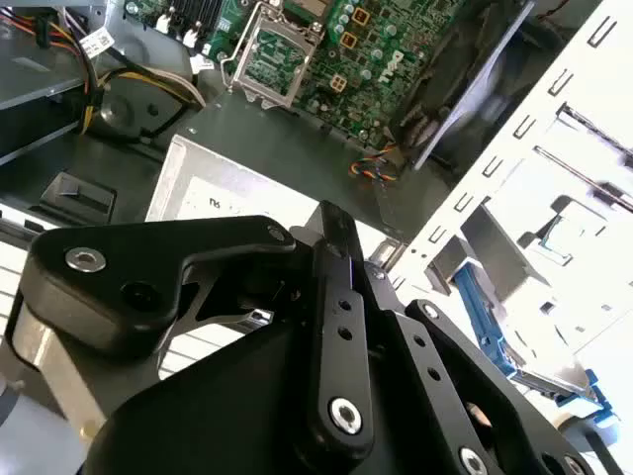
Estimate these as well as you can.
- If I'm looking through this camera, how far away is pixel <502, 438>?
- 8.4 centimeters
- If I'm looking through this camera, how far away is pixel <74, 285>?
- 6.5 centimeters
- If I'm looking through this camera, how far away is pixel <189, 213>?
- 22.5 centimeters
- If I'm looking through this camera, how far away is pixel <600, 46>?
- 16.1 centimeters
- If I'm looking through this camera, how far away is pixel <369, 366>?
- 8.8 centimeters
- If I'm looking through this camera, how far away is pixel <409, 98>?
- 27.2 centimeters
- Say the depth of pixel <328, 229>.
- 13.3 centimeters
